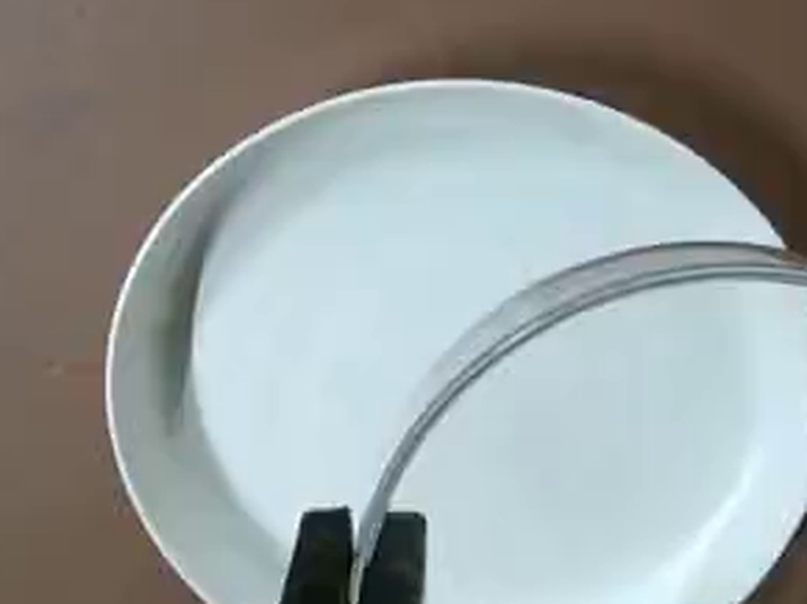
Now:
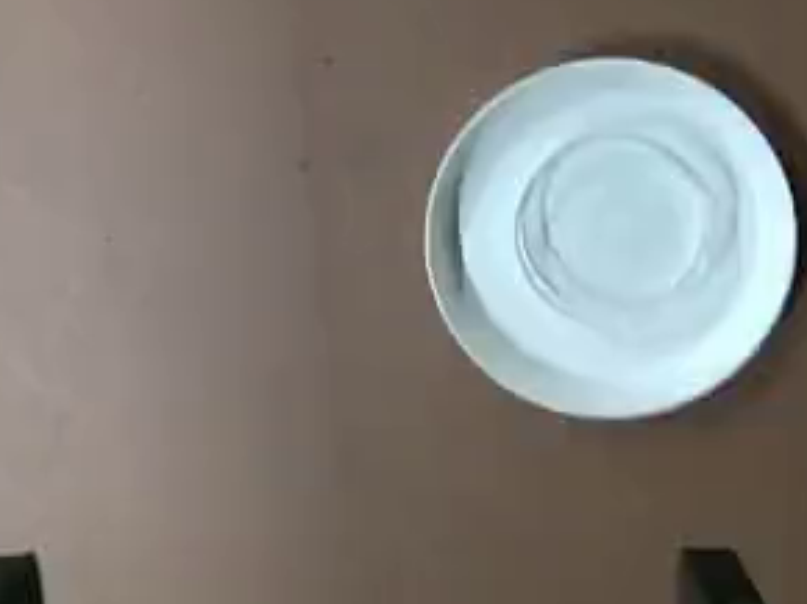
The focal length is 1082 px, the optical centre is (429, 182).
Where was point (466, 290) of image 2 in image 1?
[183, 425]
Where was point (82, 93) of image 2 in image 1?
out of view
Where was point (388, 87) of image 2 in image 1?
[106, 7]
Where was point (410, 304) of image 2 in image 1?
[78, 408]
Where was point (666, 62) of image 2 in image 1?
[677, 114]
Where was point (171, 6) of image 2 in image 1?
out of view
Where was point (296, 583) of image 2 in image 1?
out of view
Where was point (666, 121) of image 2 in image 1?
[641, 228]
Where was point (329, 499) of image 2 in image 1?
out of view
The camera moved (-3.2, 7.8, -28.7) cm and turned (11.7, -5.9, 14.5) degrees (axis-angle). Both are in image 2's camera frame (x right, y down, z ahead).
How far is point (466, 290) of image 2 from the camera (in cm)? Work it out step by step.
In image 1: (183, 425)
Lens distortion: small
Without the rotation = (183, 425) rotated by (-11.7, 5.9, -14.5) degrees = (384, 708)
Parallax in y = 708 - 290 = 418 px
Pixels from centre = 708 - 182 = 526 px
Depth = (focal length · move down - pixels from centre · move ahead) / parallax = (1082 · 7.8 - 526 · (-28.7)) / 418 = (8439.6 - (-15096.2)) / 418 = 23535.8 / 418 = 56.3 cm
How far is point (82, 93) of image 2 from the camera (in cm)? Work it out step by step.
In image 1: out of view, so can't triangulate
Depth ≈ 57.6 cm
